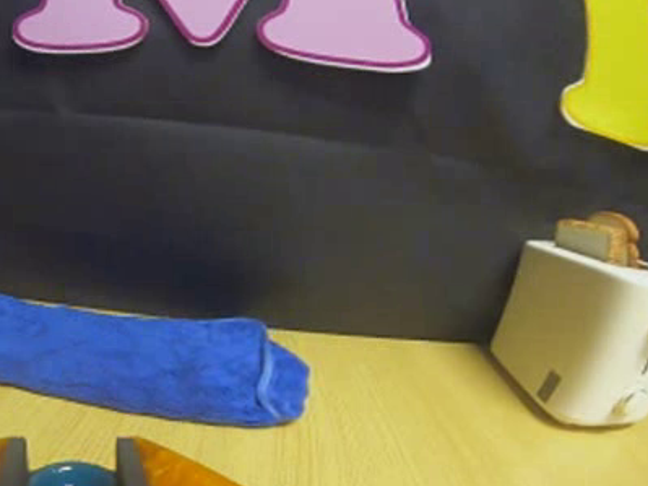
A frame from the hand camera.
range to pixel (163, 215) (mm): 442
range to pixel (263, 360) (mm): 398
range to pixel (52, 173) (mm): 402
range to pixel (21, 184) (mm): 398
